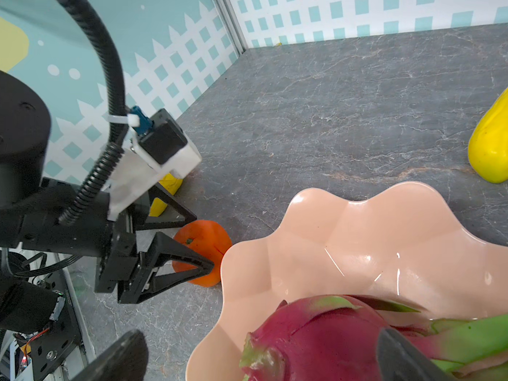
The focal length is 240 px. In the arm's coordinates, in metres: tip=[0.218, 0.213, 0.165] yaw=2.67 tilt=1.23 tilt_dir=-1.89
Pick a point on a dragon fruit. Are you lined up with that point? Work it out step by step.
Dragon fruit: at (315, 361)
Spot straight below the gripper: (301, 374)
Gap right in the picture ≈ 0.008 m
Gap up in the picture ≈ 0.005 m
Picture right, in the arm's axes = (cos(yaw), sin(yaw)) = (cos(2.67), sin(2.67)) = (-0.891, 0.454)
Picture up, in the arm's axes = (-sin(yaw), cos(yaw)) = (-0.454, -0.891)
Move = gap right × picture right + gap up × picture up = 0.008 × (-0.891, 0.454) + 0.005 × (-0.454, -0.891) = (-0.009, -0.001) m
New position = tip + move = (0.218, 0.213) + (-0.009, -0.001) = (0.209, 0.212) m
Distance to move = √((-0.009)² + (-0.001)²) = 0.009 m
Lined up (within 0.02 m)? 0.009 < 0.02, so yes
